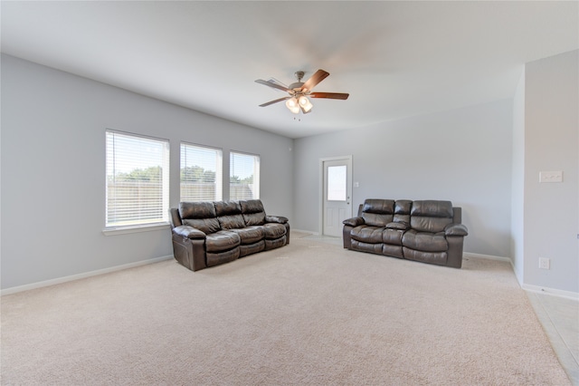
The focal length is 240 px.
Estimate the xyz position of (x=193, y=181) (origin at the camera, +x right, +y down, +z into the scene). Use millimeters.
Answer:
(-1938, -227, 4762)

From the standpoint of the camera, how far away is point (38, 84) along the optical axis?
2994 mm

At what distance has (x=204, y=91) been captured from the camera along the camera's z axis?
379 cm

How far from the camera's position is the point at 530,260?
2900 millimetres

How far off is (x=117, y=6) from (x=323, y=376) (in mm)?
3311

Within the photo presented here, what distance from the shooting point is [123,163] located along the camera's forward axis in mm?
3799

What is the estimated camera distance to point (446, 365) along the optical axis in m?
1.65

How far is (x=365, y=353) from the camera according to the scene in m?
1.77

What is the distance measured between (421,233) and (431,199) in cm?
105

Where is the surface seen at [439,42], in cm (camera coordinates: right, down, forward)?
(157, -158, 248)

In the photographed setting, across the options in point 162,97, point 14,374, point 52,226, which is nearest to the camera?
point 14,374

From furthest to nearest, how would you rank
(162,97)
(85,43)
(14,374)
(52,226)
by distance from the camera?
1. (162,97)
2. (52,226)
3. (85,43)
4. (14,374)

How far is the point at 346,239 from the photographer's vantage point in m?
4.85

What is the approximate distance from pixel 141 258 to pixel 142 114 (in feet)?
7.83

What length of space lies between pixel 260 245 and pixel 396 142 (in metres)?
3.71

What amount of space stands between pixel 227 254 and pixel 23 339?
2.26 meters

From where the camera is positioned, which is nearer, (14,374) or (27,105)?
(14,374)

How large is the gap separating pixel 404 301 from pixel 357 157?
388 centimetres

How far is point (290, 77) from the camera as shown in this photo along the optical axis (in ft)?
10.7

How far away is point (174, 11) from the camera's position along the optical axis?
2.09 m

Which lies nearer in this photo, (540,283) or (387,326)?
(387,326)

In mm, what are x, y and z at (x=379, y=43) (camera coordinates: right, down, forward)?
(958, -1584, 2520)
